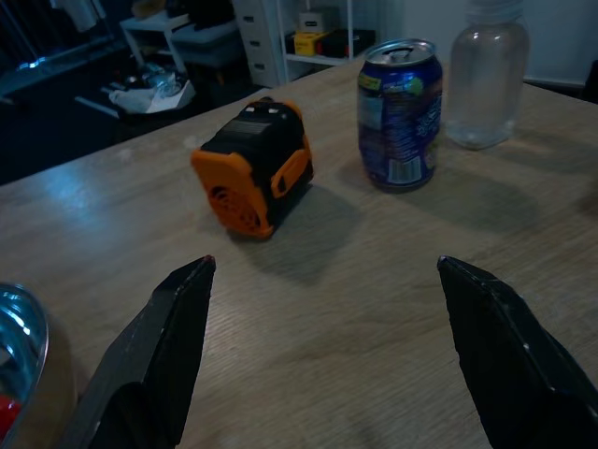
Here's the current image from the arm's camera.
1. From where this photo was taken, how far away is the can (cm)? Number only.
25.1
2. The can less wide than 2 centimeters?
no
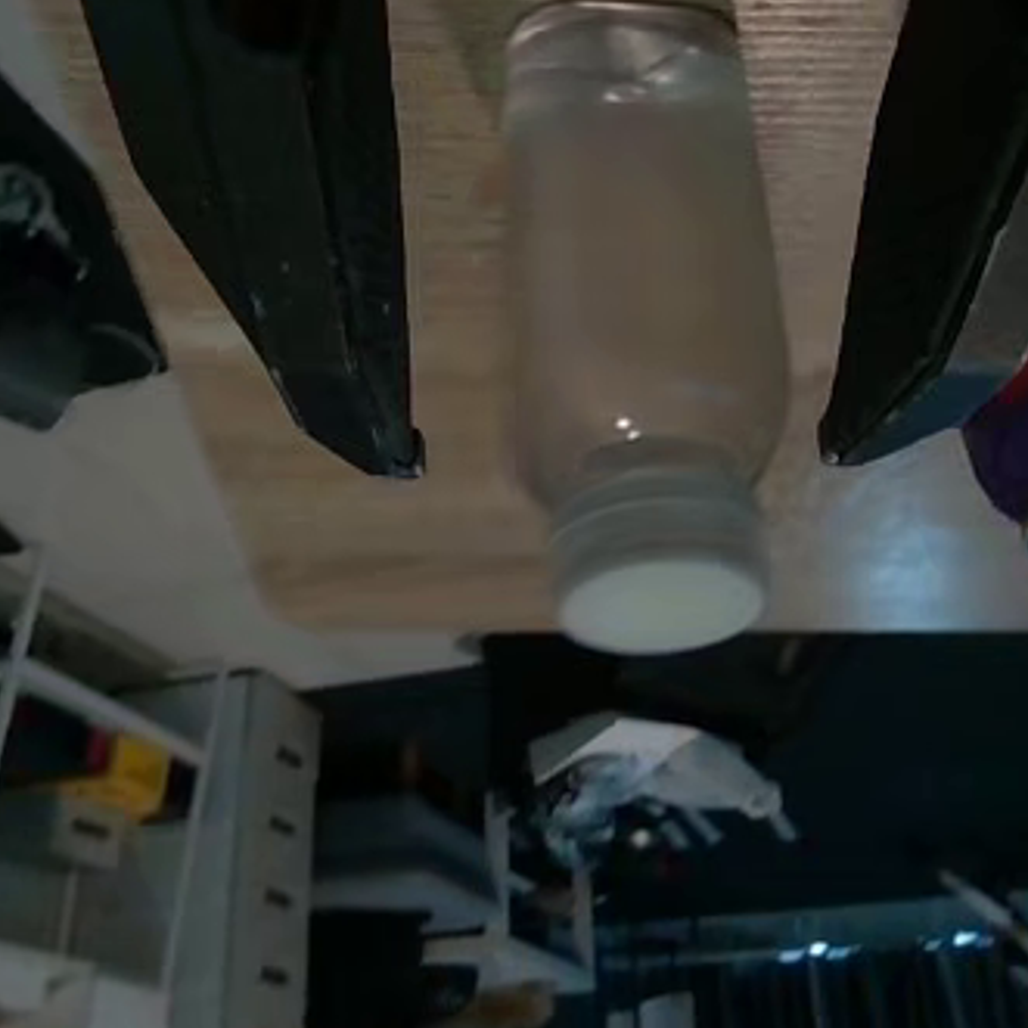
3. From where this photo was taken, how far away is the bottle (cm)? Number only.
16.8
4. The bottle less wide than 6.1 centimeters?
yes
